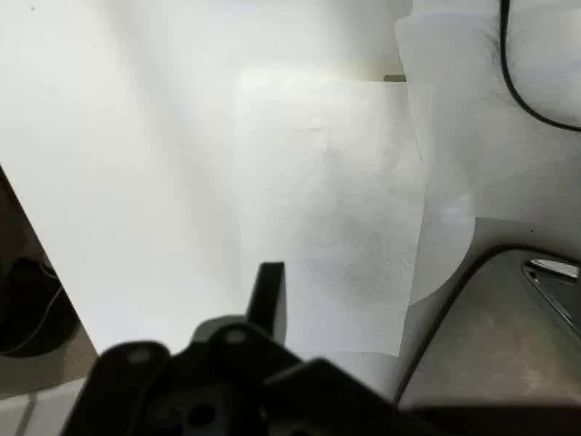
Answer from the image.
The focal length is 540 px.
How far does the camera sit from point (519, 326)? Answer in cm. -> 44.5 centimetres
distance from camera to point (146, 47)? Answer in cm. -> 40.2 centimetres
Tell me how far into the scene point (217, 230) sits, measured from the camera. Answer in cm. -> 46.8 centimetres
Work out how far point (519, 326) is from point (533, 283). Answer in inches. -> 1.6 inches
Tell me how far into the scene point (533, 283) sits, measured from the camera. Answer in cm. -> 45.8 centimetres
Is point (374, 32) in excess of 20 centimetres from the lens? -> Yes
